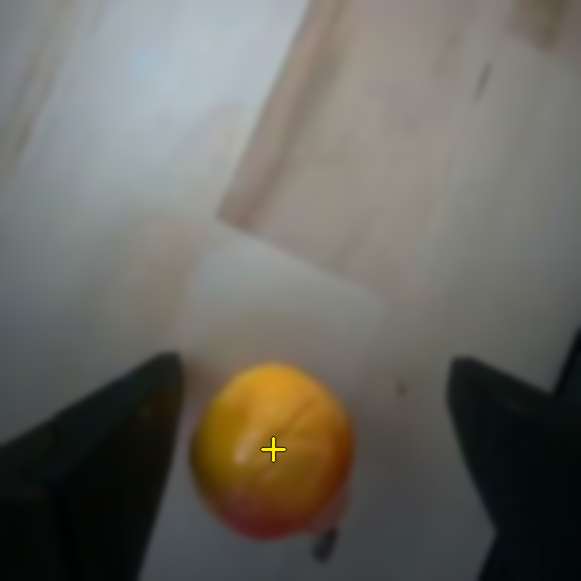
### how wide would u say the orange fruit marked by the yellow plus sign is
30mm

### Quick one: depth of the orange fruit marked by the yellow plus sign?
89mm

